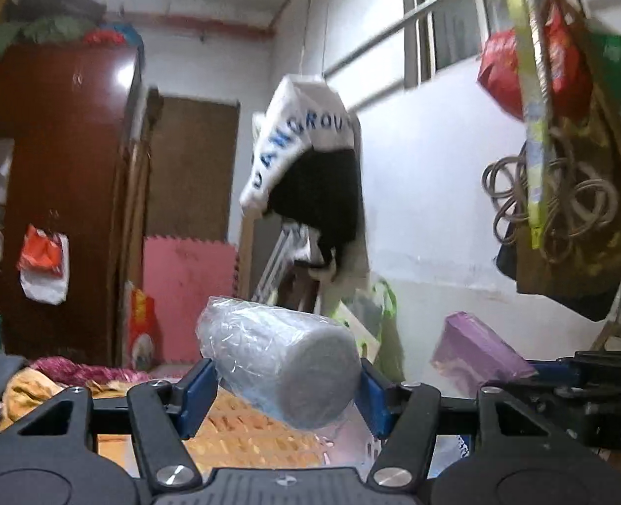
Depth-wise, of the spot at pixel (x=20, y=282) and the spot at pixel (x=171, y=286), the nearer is the spot at pixel (x=20, y=282).
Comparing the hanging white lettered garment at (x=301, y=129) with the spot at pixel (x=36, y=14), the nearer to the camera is the hanging white lettered garment at (x=301, y=129).
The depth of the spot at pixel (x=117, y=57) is two hundred one centimetres.
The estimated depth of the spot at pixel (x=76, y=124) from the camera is one hundred ninety-five centimetres.
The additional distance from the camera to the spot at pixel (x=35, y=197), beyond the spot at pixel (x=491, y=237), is ninety-eight centimetres.
